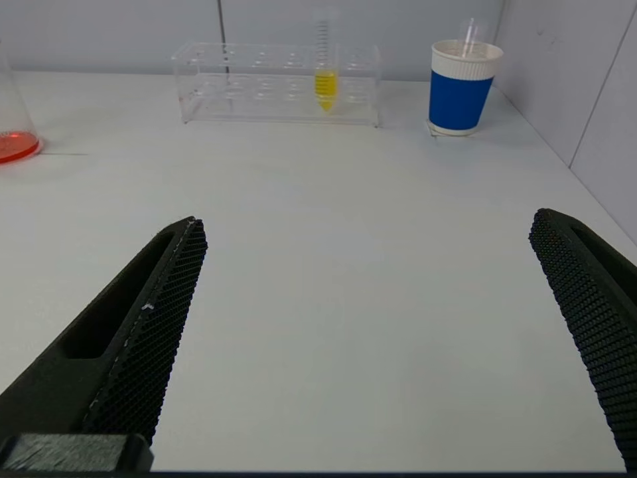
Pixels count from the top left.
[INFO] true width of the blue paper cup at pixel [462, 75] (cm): 6.3
